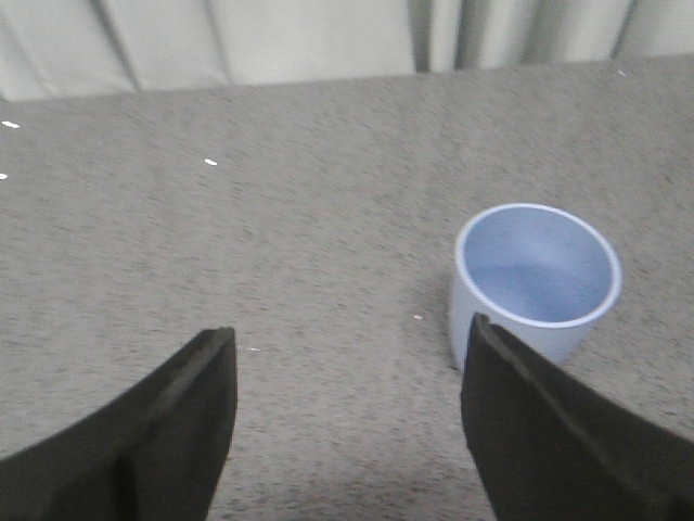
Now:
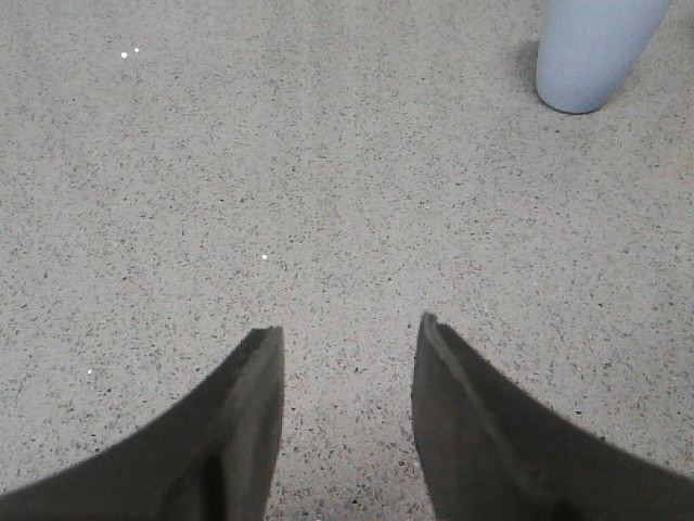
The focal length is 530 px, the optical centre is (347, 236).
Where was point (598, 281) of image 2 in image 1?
out of view
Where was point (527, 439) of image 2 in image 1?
on the gripper
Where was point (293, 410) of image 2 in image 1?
out of view
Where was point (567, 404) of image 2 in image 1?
out of view
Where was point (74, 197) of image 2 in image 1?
hidden
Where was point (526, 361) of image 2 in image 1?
out of view
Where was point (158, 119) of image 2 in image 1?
[278, 295]
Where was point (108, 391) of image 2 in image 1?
out of view
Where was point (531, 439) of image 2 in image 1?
on the gripper
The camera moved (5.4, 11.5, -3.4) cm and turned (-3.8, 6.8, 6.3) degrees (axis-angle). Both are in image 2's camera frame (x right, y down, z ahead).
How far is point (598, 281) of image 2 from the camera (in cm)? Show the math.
In image 1: out of view, so can't triangulate
Estimated depth ≈ 32.6 cm
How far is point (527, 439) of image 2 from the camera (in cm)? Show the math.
In image 1: it moves with the camera, so can't triangulate
Estimated depth ≈ 7.2 cm
